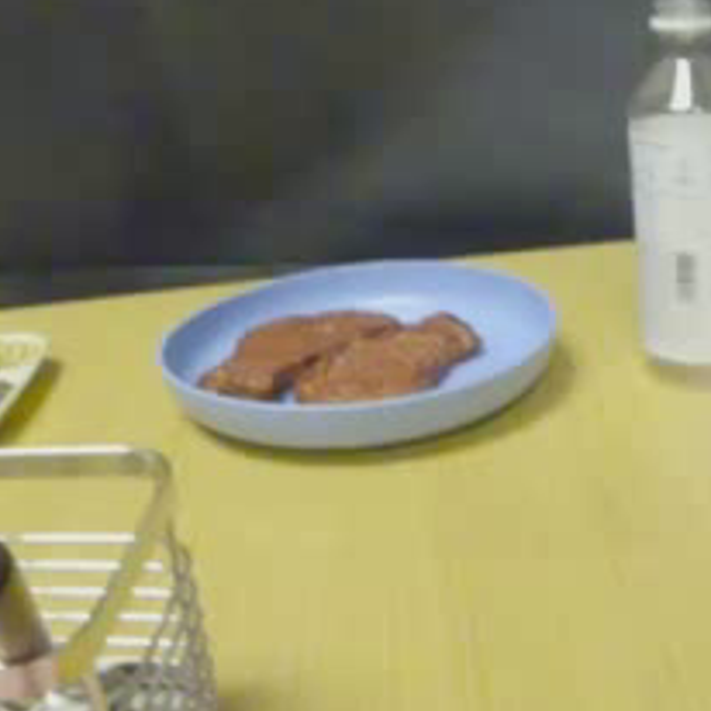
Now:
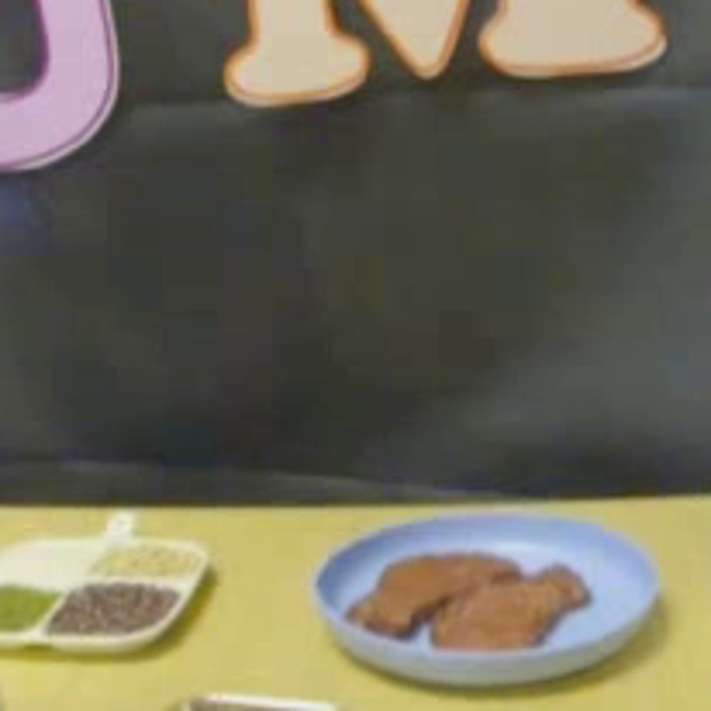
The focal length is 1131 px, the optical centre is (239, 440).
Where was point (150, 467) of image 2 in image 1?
[0, 278]
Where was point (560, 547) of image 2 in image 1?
[442, 295]
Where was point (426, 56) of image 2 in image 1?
out of view
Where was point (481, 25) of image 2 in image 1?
out of view
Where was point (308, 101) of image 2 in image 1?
out of view
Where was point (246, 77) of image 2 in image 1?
out of view
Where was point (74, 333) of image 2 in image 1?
out of view
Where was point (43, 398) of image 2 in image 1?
out of view
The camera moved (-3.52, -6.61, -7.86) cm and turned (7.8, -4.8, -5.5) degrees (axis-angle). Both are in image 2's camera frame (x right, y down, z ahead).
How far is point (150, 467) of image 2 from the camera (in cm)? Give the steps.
In image 1: (0, 278)
Lens distortion: too large to triangulate
Depth ≈ 101.0 cm
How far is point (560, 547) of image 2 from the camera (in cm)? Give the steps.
In image 1: (442, 295)
Lens distortion: too large to triangulate
Depth ≈ 66.9 cm
